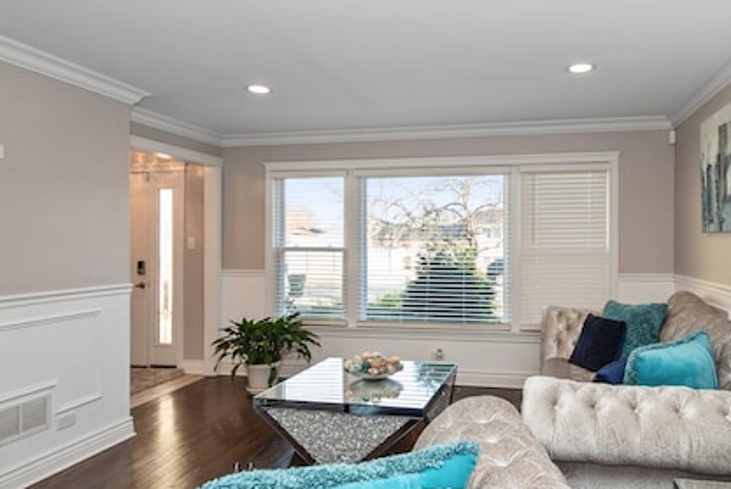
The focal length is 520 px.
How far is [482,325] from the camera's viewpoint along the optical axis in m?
4.72

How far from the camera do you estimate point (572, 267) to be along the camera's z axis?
447cm

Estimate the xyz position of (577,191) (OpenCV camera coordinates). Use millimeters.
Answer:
(1913, -473, 4434)

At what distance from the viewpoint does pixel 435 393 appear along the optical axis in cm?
294

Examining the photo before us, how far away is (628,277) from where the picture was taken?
4.28 m

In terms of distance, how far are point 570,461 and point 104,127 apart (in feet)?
11.6

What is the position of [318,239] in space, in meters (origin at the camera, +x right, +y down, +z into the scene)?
(-0.44, -0.06, 5.31)

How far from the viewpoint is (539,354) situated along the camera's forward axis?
177 inches

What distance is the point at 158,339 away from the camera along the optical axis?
600 centimetres

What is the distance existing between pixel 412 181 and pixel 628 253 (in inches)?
81.7

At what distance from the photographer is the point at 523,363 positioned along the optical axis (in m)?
4.62

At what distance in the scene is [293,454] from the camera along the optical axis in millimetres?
3425

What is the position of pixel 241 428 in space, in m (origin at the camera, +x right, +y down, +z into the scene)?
(-0.86, 1.32, 3.95)

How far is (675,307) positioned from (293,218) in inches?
142

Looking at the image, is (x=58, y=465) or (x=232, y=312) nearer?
(x=58, y=465)

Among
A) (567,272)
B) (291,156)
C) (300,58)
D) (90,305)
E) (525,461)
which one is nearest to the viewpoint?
(525,461)

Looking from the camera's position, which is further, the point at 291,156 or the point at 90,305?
the point at 291,156

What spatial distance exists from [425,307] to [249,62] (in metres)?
2.73

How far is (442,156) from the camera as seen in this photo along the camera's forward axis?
15.7 ft

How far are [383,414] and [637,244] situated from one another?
2891 millimetres

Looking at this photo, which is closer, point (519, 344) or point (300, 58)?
point (300, 58)

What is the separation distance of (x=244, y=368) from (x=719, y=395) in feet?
15.1

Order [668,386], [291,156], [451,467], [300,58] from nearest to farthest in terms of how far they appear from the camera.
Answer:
[451,467] < [668,386] < [300,58] < [291,156]
